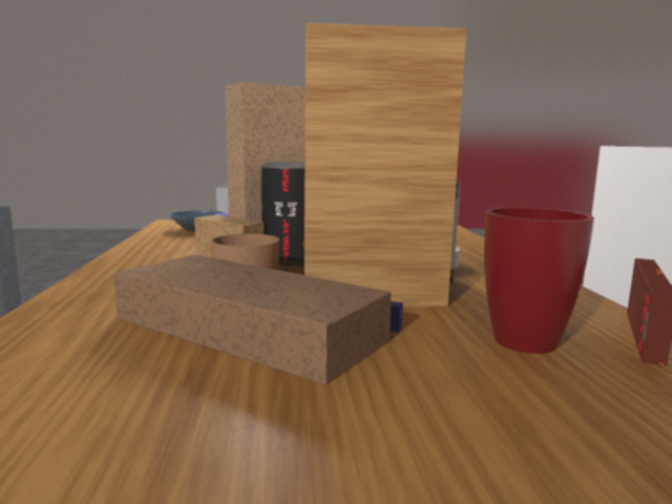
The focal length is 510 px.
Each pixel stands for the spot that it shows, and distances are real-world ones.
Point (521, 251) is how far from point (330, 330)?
12.8 centimeters.
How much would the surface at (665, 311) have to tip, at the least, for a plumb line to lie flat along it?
0°.
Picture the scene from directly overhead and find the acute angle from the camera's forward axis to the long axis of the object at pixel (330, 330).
58°.
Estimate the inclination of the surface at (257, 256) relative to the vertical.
1°.
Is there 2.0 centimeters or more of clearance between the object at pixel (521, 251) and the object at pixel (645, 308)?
Yes.
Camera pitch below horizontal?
12°.
